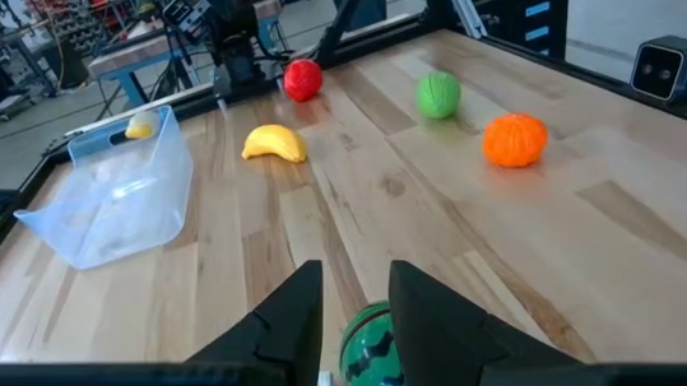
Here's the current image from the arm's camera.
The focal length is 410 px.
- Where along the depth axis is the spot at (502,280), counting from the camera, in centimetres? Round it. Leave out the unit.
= 28
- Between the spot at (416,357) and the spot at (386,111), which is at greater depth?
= spot at (386,111)
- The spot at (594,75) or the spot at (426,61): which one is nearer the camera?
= spot at (594,75)
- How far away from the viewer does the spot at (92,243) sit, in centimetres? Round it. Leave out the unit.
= 41
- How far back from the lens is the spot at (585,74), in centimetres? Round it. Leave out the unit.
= 48
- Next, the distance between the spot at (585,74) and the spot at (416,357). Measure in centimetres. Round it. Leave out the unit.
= 50
